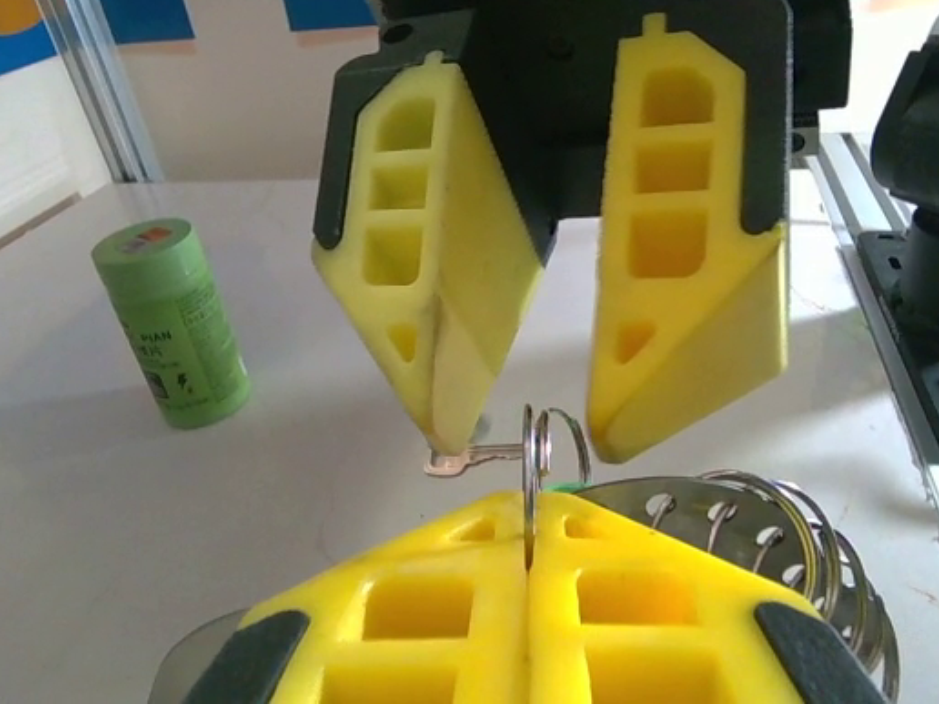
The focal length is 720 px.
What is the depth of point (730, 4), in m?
0.110
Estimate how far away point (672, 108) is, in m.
0.112
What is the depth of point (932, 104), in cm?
33.2
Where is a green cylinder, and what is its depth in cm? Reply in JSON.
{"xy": [151, 266], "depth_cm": 34.8}
